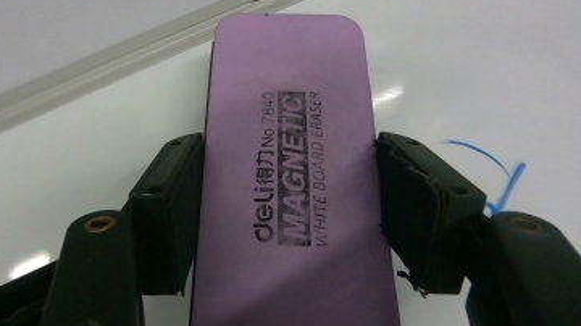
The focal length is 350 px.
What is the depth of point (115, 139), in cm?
13.6
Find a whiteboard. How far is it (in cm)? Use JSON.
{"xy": [478, 23], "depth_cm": 15.2}
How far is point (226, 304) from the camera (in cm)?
7.6
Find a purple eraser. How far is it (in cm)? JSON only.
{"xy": [296, 280], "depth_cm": 7.8}
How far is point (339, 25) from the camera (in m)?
0.106
